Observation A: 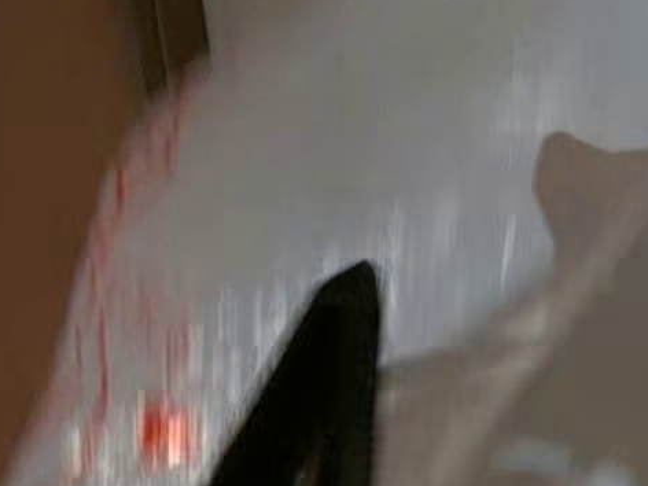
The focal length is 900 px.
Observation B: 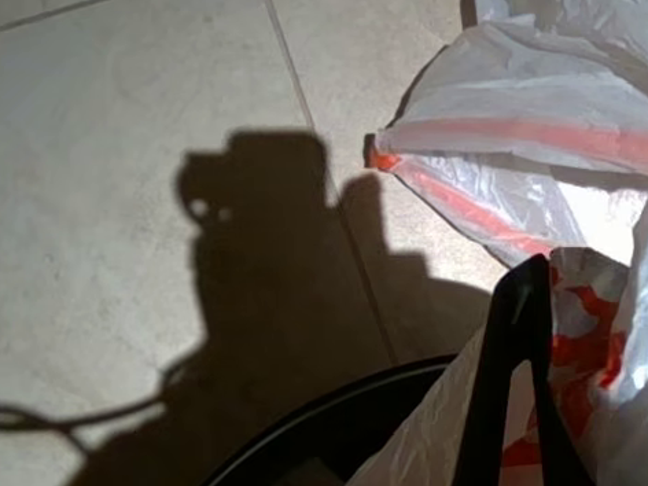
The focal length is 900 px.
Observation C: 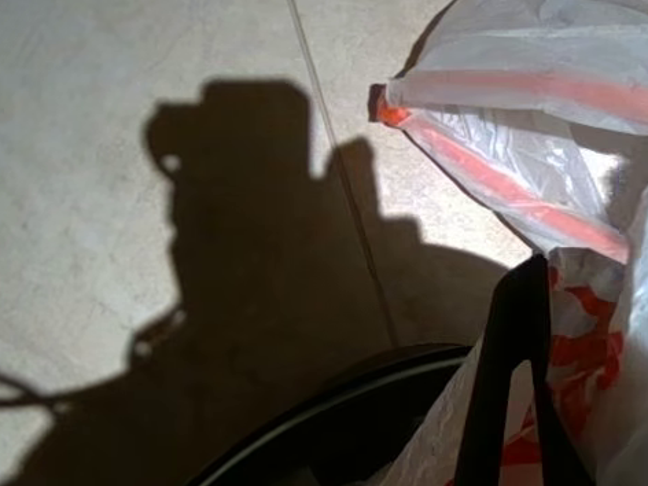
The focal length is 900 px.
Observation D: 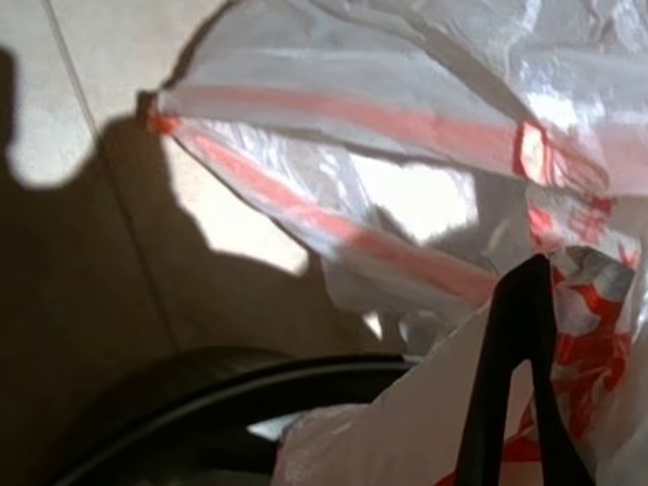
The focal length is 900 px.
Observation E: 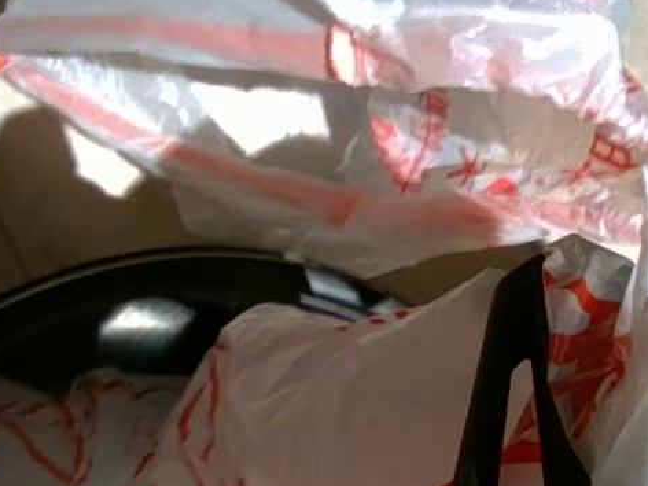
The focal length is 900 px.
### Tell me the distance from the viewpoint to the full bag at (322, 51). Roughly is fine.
The camera is 39 cm from the full bag at (322, 51).

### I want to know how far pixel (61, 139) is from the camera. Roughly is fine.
Roughly 54 cm from the viewpoint.

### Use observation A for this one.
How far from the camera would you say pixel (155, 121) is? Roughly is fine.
Approximately 48 cm.

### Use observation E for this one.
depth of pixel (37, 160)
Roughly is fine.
I'd estimate 54 cm.

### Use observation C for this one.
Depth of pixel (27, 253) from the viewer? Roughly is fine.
Depth: 51 cm.

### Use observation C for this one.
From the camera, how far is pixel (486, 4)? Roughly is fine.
40 cm or so.

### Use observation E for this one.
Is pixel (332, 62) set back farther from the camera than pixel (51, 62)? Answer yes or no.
No.

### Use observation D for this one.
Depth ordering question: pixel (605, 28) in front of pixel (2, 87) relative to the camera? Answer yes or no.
Yes.

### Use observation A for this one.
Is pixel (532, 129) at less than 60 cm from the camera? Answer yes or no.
Yes.

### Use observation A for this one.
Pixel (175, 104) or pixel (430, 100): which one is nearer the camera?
Looks like pixel (430, 100).

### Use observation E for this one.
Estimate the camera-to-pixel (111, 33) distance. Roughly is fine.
Its depth is about 44 cm.

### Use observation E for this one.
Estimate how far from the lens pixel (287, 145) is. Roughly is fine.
Roughly 54 cm from the viewpoint.

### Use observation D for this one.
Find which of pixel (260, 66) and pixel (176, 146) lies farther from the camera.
The farther one is pixel (176, 146).

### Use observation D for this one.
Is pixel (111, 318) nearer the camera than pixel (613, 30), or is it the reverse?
It's pixel (613, 30).

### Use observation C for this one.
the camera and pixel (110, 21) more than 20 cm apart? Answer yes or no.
Yes.

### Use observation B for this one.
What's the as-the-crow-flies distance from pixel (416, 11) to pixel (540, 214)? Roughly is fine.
Close to 14 cm.

